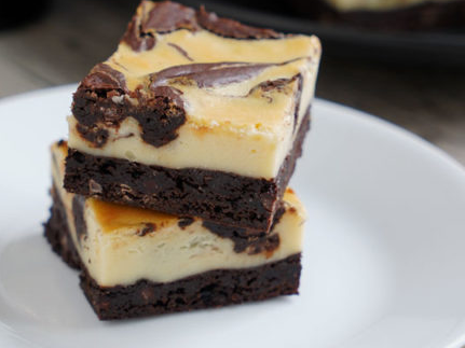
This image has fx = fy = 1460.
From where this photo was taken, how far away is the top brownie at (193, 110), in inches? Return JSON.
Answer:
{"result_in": 13}
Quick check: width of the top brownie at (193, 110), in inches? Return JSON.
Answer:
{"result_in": 2}
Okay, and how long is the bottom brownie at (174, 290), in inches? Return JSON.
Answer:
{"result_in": 2}
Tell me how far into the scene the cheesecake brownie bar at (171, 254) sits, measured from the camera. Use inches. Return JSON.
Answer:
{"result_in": 13}
